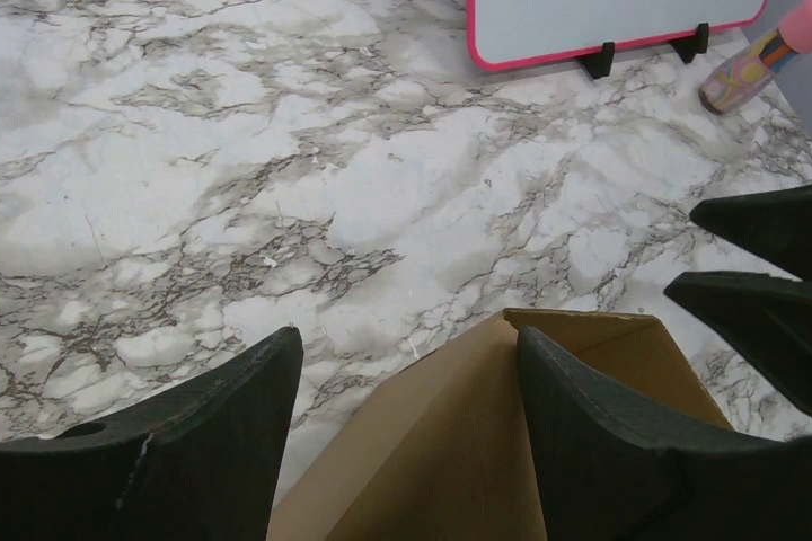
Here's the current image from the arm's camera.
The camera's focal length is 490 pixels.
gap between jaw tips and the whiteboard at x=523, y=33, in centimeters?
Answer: About 36.4 cm.
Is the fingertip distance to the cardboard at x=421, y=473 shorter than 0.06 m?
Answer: yes
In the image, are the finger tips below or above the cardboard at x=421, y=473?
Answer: Above.
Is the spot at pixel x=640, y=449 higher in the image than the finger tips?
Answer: No.
